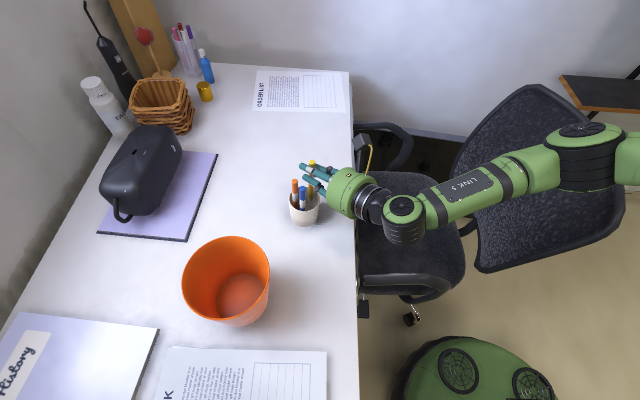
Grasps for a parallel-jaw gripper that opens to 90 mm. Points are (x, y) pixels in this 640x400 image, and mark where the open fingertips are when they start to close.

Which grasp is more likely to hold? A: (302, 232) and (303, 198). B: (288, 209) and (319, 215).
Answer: B

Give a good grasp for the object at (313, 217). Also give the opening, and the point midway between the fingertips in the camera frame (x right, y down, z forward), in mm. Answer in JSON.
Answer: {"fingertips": [[286, 212], [320, 216]], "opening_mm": 79, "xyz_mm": [-38, 34, 688]}

